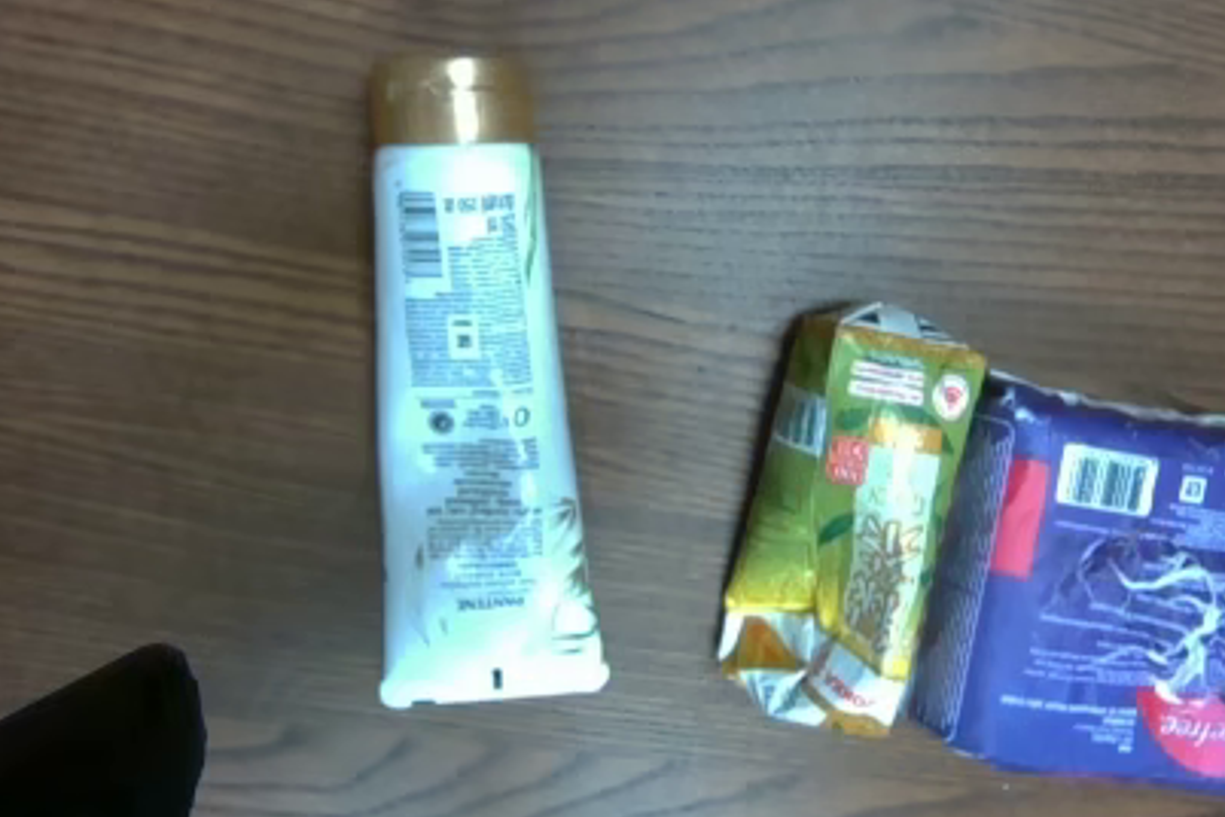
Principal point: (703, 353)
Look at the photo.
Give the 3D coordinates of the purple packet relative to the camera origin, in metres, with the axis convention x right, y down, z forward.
(0.141, 0.053, 0.316)
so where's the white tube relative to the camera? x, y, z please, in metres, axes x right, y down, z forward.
(-0.069, 0.085, 0.325)
